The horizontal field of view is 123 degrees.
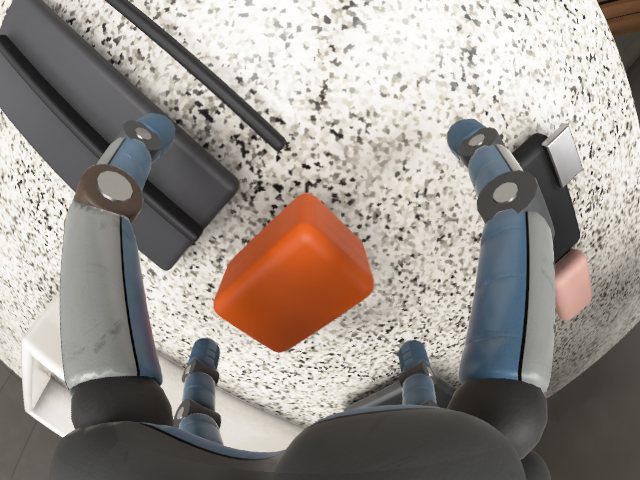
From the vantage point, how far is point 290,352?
0.302 m

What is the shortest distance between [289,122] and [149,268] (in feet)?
0.600

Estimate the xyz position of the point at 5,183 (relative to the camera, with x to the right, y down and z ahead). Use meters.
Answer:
(-0.345, -0.062, 0.191)

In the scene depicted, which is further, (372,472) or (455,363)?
(455,363)

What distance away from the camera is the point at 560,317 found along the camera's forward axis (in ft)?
0.910

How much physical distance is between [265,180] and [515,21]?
0.757ft

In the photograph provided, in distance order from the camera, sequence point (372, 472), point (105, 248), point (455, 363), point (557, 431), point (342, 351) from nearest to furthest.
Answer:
point (372, 472) < point (105, 248) < point (342, 351) < point (455, 363) < point (557, 431)

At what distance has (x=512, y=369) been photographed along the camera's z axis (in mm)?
46

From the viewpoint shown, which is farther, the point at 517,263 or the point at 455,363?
the point at 455,363

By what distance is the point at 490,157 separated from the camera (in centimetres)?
9.3

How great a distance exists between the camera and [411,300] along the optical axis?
0.885 ft

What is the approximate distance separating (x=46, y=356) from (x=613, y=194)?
2.015 feet

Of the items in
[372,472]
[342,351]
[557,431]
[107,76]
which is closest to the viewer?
[372,472]

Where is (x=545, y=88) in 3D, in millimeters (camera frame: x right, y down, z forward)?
(183, -123, 170)

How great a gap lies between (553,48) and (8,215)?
1.865 ft

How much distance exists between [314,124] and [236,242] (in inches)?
4.37

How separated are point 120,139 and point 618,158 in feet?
1.345

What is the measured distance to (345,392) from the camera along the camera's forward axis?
346 millimetres

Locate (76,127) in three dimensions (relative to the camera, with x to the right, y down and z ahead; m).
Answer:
(-0.160, -0.074, 0.140)

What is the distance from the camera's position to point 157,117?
11.7cm

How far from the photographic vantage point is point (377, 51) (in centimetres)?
16.6

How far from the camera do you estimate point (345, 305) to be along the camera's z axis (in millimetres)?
144

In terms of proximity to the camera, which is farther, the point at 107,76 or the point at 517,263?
the point at 107,76
